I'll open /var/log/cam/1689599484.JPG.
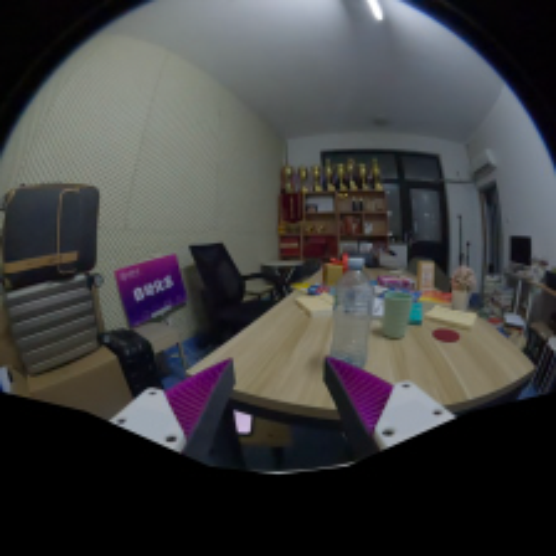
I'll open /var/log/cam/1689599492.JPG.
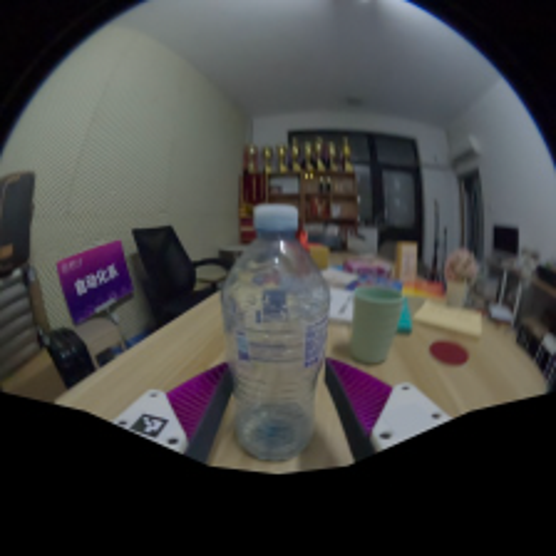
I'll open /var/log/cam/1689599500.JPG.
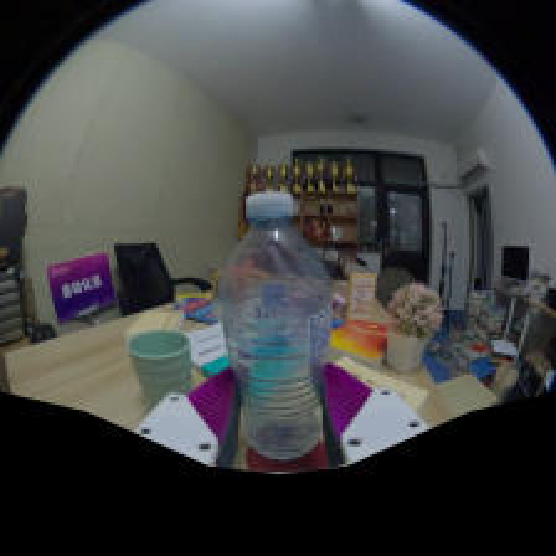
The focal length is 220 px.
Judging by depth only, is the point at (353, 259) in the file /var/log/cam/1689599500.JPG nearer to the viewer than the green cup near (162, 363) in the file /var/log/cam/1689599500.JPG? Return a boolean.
false
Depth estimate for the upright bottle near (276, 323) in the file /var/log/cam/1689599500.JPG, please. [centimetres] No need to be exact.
roughly 10 cm
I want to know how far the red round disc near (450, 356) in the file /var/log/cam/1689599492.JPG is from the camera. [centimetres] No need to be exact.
roughly 28 cm
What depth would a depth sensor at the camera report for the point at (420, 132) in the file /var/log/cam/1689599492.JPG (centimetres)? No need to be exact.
roughly 264 cm
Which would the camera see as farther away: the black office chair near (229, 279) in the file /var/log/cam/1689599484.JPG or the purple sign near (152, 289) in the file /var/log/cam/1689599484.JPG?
the black office chair
